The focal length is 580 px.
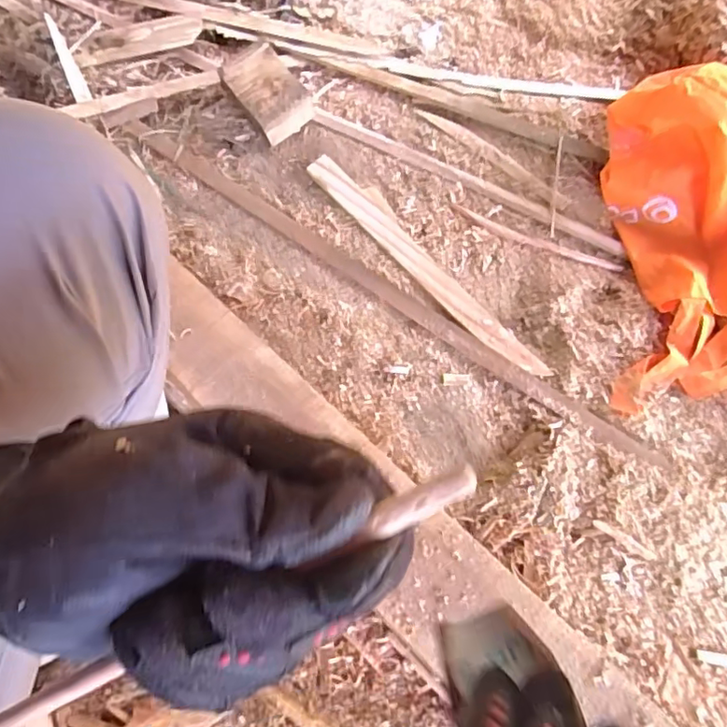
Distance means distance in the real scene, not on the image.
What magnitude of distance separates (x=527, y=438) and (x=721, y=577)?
25.7cm

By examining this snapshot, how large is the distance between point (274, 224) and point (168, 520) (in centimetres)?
66.1

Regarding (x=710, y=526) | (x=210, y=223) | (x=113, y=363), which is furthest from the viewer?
(x=210, y=223)

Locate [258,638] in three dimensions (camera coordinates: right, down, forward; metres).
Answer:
(-0.031, 0.081, 0.170)

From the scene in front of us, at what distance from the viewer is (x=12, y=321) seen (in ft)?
0.93

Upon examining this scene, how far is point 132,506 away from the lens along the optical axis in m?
0.17

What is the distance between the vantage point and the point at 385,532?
175mm

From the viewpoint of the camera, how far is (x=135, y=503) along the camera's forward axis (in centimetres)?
16.8

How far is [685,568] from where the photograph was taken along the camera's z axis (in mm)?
649

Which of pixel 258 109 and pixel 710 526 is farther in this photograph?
pixel 258 109

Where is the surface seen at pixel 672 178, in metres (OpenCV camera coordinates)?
(0.401, -0.241, 0.754)

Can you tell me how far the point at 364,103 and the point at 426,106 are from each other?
91 mm

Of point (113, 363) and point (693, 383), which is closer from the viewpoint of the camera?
point (113, 363)

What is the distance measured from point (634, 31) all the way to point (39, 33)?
892 mm

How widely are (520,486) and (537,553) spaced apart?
0.244ft

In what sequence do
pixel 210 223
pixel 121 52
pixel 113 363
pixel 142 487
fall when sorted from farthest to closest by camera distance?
pixel 121 52
pixel 210 223
pixel 113 363
pixel 142 487

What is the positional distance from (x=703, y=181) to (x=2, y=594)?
82.1 centimetres

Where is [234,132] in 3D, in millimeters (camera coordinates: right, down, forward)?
(-188, -336, 844)

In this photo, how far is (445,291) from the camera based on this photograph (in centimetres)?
75.8

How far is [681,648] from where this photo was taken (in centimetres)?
61.5

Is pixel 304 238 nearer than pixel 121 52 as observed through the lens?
Yes

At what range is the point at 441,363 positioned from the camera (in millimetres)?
729

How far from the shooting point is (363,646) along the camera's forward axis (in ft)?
1.96
